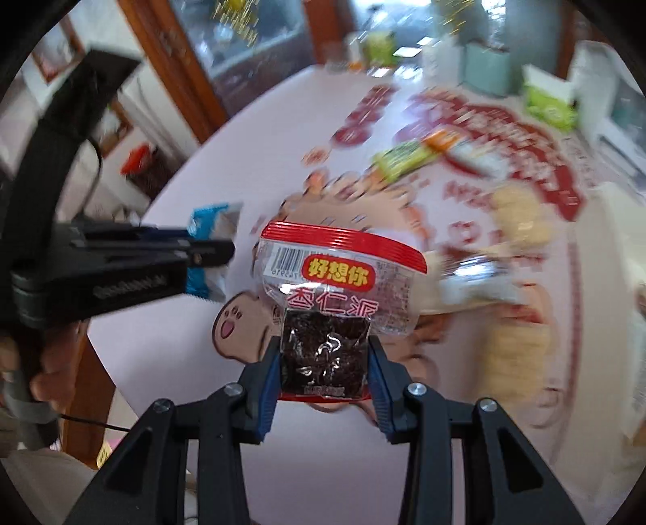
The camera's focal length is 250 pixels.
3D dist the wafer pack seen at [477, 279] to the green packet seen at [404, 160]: 168 mm.
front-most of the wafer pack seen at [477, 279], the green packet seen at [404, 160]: The wafer pack.
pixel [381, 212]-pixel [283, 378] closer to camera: Pixel [283, 378].
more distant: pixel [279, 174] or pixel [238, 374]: Pixel [279, 174].
